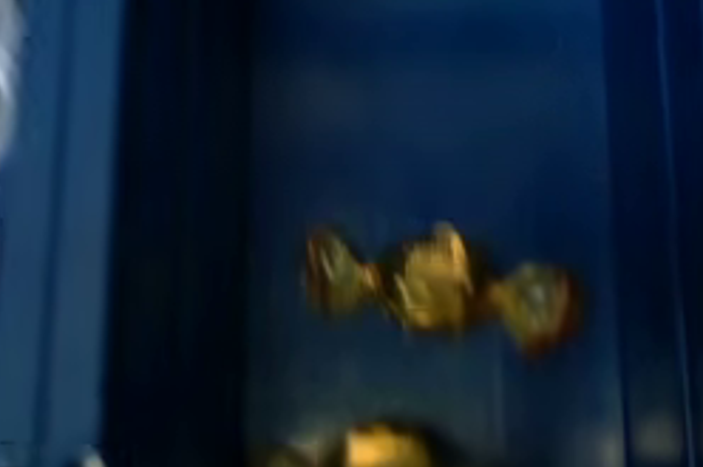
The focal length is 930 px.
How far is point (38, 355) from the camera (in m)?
0.115
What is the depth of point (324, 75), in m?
0.209
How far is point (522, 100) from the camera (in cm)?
21.1
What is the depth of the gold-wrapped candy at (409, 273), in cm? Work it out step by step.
Physical size ≈ 5.8 cm
Opposite edges: (308, 252), (577, 308)
Size in pixels = √((577 - 308)² + (308 - 252)²) = 275 px
Distance from the camera = focal length × physical size / size in pixels = 930 × 5.8 / 275 = 19.6 cm
